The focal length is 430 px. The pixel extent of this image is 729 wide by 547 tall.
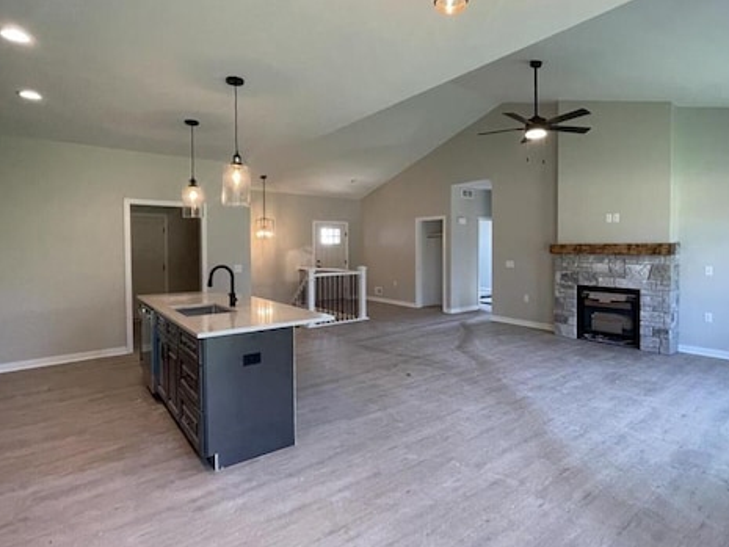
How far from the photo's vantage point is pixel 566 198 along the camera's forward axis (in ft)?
20.5

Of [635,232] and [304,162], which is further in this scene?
[304,162]

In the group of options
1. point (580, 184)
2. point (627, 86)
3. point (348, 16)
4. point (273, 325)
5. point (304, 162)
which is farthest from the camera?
point (304, 162)

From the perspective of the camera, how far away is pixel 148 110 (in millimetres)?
4131

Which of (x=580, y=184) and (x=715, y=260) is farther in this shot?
(x=580, y=184)

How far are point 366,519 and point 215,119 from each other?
3.83 m

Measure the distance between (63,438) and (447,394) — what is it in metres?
3.08

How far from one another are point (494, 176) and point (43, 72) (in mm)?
6449

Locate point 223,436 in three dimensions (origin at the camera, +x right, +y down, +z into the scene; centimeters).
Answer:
(-89, 104, 296)

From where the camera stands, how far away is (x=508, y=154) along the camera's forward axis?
7376 mm

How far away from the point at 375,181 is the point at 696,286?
666 centimetres

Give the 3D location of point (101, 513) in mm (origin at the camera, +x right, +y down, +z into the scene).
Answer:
(-1391, 1273, 2549)

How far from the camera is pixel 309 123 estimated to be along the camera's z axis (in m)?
4.63

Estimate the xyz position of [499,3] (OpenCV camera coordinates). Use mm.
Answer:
(722, -1435, 2168)

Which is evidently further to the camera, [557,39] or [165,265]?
[165,265]

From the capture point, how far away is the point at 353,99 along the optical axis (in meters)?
3.85

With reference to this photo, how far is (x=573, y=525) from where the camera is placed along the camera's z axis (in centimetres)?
224

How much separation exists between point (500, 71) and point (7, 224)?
6100mm

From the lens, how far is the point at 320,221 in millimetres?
10833

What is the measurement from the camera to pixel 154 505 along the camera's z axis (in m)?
2.60

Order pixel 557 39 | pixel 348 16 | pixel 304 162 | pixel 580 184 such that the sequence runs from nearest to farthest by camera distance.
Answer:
pixel 348 16 → pixel 557 39 → pixel 580 184 → pixel 304 162

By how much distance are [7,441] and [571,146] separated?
6.96m

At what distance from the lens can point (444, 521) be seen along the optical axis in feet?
7.64
